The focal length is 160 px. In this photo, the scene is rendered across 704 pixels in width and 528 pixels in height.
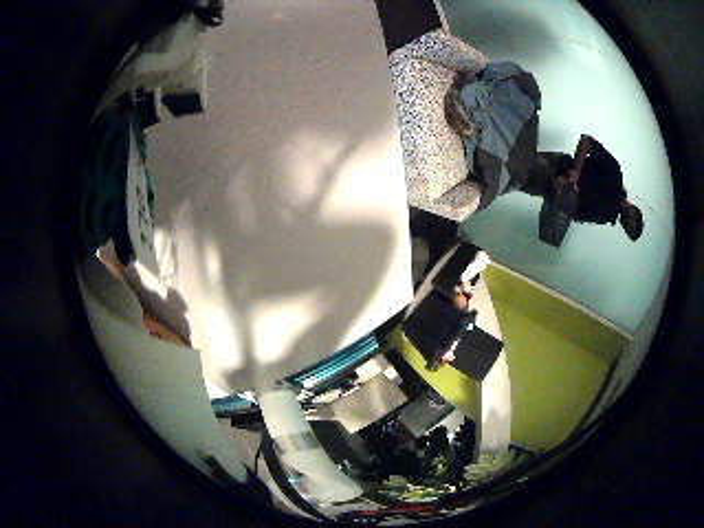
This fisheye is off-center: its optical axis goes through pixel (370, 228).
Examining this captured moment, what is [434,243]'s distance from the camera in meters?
1.682

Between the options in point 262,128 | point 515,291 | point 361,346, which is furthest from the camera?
point 515,291

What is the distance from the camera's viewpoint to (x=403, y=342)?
5.685ft

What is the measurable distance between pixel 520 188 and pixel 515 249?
1.117 metres

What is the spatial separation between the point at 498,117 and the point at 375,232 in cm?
101.8

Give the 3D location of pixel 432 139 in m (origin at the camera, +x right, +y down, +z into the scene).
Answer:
(0.252, -0.362, 0.631)

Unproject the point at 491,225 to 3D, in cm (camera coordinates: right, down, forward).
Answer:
(139.6, 1.1, 167.8)

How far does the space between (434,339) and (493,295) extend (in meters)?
1.462

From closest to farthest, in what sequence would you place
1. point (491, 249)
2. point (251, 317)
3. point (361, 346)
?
point (251, 317)
point (361, 346)
point (491, 249)

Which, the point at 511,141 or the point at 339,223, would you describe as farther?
the point at 511,141

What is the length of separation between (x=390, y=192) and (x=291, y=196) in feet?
0.362

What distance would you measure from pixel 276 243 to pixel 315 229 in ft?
0.130

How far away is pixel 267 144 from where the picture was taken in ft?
0.358

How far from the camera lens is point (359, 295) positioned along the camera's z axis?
219 mm

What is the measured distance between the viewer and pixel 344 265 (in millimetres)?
188

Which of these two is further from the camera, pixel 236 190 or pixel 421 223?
pixel 421 223

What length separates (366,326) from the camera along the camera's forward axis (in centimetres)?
25.3

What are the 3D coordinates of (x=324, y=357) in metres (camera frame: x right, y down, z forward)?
(-0.082, 0.224, 0.223)

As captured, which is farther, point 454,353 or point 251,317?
point 454,353

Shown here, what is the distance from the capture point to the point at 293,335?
0.580 ft

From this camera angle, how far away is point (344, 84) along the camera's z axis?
0.405 ft

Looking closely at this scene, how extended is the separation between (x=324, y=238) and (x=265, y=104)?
13.4 cm

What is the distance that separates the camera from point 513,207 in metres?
1.367
